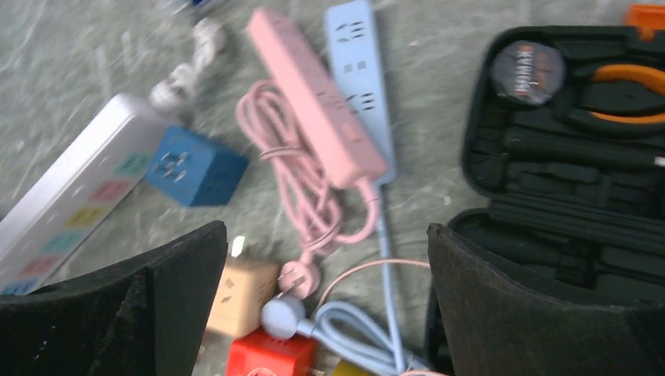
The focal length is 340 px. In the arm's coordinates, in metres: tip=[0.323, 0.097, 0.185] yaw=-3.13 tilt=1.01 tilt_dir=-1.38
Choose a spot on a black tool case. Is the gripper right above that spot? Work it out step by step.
Black tool case: pixel (571, 221)
Spot straight below the gripper: (373, 228)
Error right in the image ≈ 0.144 m
Error up in the image ≈ 0.005 m
Image right, in the arm's axes = (cos(yaw), sin(yaw)) = (cos(-3.13), sin(-3.13)) = (-1.000, -0.012)
Image up, in the arm's axes = (-sin(yaw), cos(yaw)) = (0.012, -1.000)
Move = error right × image right + error up × image up = 0.144 × (-1.000, -0.012) + 0.005 × (0.012, -1.000) = (-0.144, -0.007) m
Goal = tip + move = (0.323, 0.097) + (-0.144, -0.007) = (0.179, 0.090) m
Length of the move = √((-0.144)² + (-0.007)²) = 0.144 m
Lined up (within 0.02 m)? 0.144 ≥ 0.02, so no
